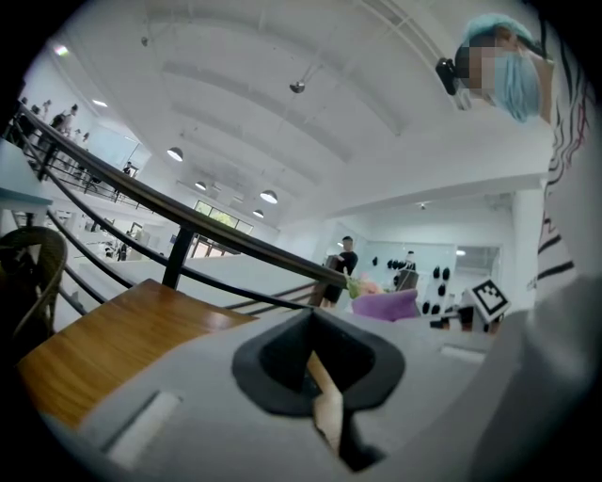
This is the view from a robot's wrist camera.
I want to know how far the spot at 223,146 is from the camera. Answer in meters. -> 3.81 metres
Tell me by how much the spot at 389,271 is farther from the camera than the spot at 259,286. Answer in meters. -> 1.71 metres
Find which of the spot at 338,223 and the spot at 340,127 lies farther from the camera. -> the spot at 338,223
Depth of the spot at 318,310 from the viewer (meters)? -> 0.10 metres
